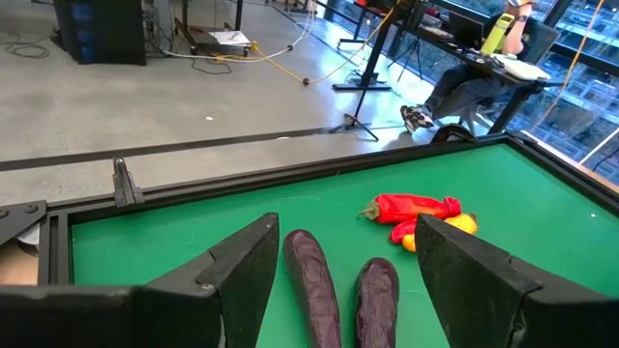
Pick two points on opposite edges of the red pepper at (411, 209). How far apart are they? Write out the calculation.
Physical size ≈ 12.8 cm
Endpoints: (366, 209), (460, 209)
Size in the image = 460 − 366 = 94 px
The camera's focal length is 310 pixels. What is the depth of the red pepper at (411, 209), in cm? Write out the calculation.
Distance = focal length × physical size / size in the image = 310 × 12.8 / 94 = 42.2 cm
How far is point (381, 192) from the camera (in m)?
0.465
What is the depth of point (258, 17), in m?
3.715
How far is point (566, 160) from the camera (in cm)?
69.4
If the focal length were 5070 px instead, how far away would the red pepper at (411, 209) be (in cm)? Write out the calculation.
Distance = focal length × physical size / size in the image = 5070 × 12.8 / 94 = 690.4 cm
